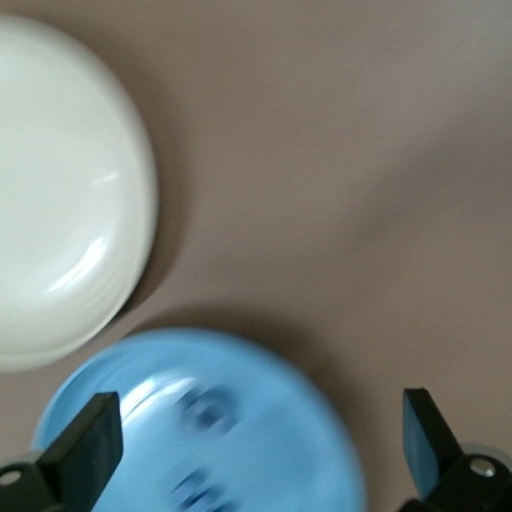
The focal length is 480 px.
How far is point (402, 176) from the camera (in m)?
0.265
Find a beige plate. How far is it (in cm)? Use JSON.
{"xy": [9, 191], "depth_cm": 31.0}
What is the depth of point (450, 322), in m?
0.269
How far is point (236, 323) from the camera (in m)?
0.292
